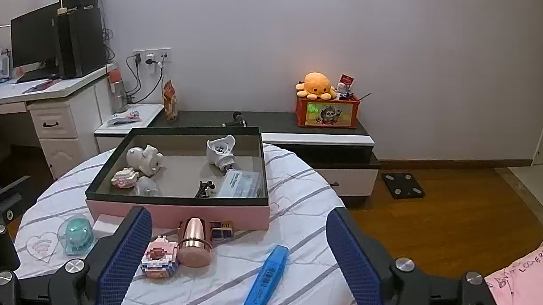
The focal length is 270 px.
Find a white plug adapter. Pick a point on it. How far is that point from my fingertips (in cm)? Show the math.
Where the fingertips would meet: pixel (239, 215), depth ≈ 12.9 cm
White plug adapter: pixel (221, 152), depth ≈ 51.5 cm
Forward = object depth - fingertip depth = 51.5 - 12.9 = 38.6 cm
Right of the fingertips ≈ -3.0 cm
Down from the fingertips ≈ -1.3 cm
Straight-line distance = sqrt(forward^2 + right^2 + down^2) = sqrt(38.6^2 + (-3.0)^2 + (-1.3)^2) = 38.7 cm
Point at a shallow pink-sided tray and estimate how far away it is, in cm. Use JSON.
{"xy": [176, 209], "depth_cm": 37.2}
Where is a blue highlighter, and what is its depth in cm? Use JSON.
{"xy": [266, 280], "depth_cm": 29.2}
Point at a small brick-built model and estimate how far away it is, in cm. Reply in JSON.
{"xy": [124, 178], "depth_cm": 45.3}
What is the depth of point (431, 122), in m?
1.57
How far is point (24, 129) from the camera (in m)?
1.91
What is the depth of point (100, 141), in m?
1.37
